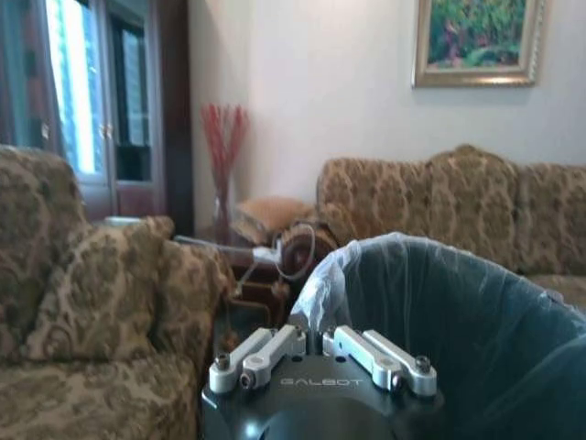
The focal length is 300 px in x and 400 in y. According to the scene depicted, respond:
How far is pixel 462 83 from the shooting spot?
7.154 feet

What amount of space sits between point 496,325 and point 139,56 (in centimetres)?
260.1

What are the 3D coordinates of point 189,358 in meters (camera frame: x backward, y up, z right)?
(-1.012, -0.354, -0.368)

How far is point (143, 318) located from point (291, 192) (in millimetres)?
1615

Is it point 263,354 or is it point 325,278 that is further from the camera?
point 325,278

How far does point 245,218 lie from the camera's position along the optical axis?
6.915 feet

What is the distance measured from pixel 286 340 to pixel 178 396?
0.881 metres

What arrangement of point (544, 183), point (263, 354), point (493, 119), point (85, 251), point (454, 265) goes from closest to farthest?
1. point (263, 354)
2. point (454, 265)
3. point (85, 251)
4. point (544, 183)
5. point (493, 119)

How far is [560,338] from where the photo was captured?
0.220 metres

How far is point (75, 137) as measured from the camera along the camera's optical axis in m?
2.415

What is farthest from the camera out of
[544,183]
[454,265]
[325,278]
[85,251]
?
[544,183]

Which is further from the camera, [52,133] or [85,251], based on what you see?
[52,133]

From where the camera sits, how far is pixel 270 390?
125mm

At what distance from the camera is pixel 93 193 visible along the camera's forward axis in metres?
2.409

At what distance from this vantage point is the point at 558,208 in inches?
72.01

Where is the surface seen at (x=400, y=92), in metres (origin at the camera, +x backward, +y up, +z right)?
(-2.264, 0.739, 0.797)

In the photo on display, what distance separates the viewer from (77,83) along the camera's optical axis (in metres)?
2.363

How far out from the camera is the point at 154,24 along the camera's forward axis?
214.8 cm

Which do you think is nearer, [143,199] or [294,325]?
[294,325]

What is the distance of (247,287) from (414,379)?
1.668 metres

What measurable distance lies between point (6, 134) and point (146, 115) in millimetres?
1348

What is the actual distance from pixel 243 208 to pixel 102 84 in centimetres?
133.4

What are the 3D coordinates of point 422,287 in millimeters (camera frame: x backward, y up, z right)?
(-259, -43, 110)
